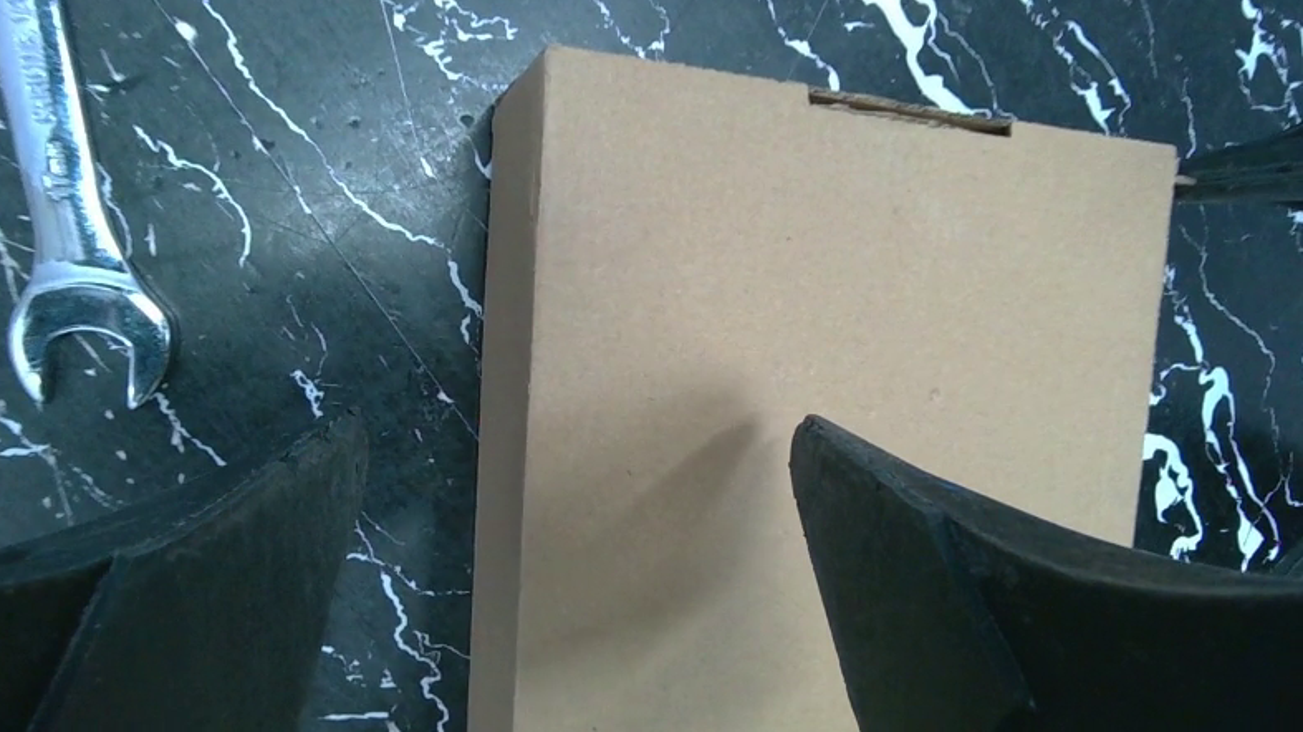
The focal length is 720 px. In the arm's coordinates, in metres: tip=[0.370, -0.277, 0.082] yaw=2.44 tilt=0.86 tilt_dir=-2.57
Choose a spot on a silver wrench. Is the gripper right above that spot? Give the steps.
Silver wrench: pixel (52, 153)
Going straight down, the gripper lands at: (576, 426)
Offset right in the image: about -0.110 m
Offset up in the image: about 0.060 m
Image right, in the arm's axes = (cos(yaw), sin(yaw)) = (cos(2.44), sin(2.44)) = (-0.764, 0.645)
Image up, in the arm's axes = (-sin(yaw), cos(yaw)) = (-0.645, -0.764)
Move = offset right * image right + offset up * image up = -0.110 * (-0.764, 0.645) + 0.060 * (-0.645, -0.764) = (0.045, -0.117) m
New position = tip + move = (0.370, -0.277) + (0.045, -0.117) = (0.415, -0.394) m
Distance to move = sqrt(0.045^2 + (-0.117)^2) = 0.125 m
Lined up (within 0.02 m)? 0.125 >= 0.02, so no
